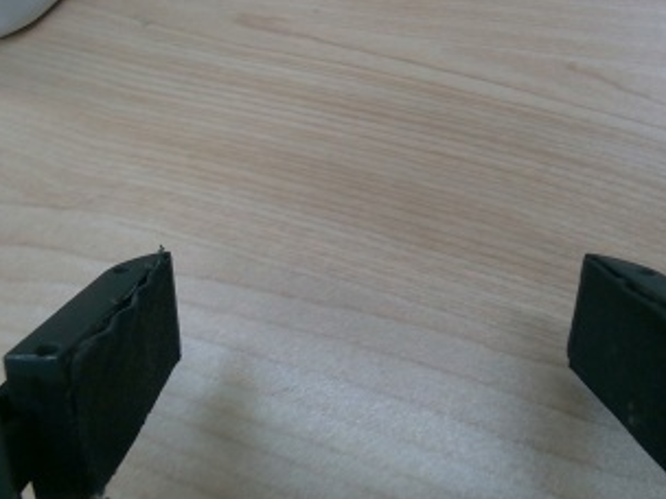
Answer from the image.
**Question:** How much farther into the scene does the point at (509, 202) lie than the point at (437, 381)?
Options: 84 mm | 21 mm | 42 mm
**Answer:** 21 mm

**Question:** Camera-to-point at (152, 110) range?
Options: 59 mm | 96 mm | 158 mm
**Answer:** 158 mm

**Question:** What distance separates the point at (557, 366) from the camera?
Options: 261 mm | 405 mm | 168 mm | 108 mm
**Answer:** 108 mm

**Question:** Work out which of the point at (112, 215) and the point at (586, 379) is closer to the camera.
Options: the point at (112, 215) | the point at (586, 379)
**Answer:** the point at (586, 379)

